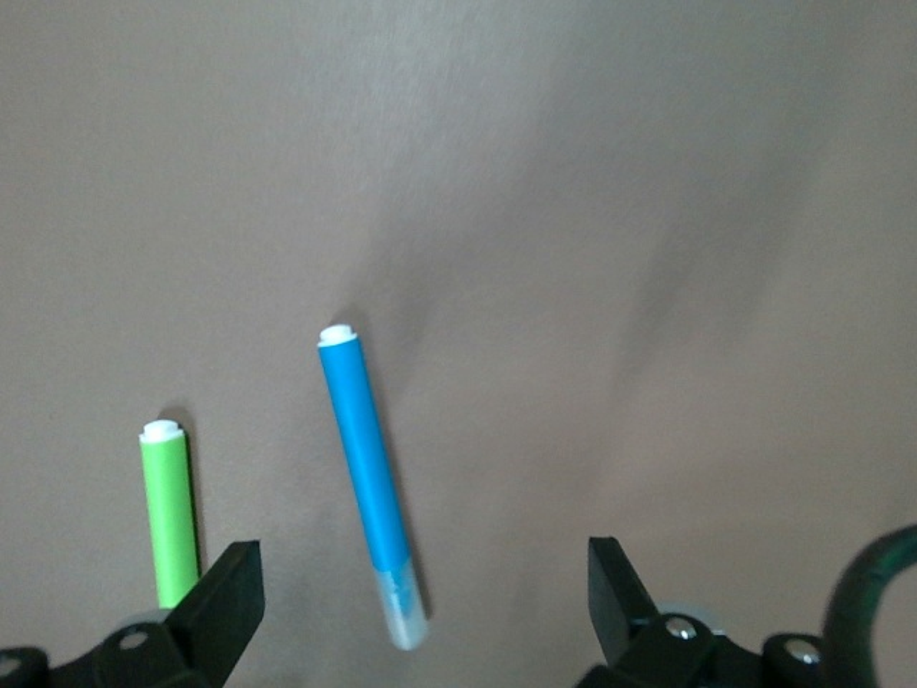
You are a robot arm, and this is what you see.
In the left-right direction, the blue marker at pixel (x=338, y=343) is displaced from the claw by 1.3 inches left.
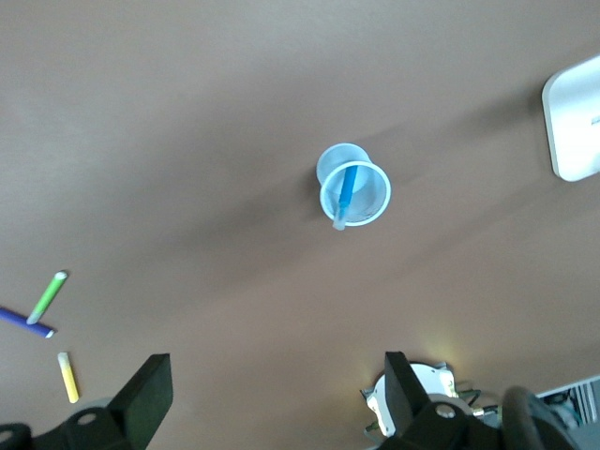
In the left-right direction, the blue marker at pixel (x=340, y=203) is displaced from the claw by 2.5 inches right.
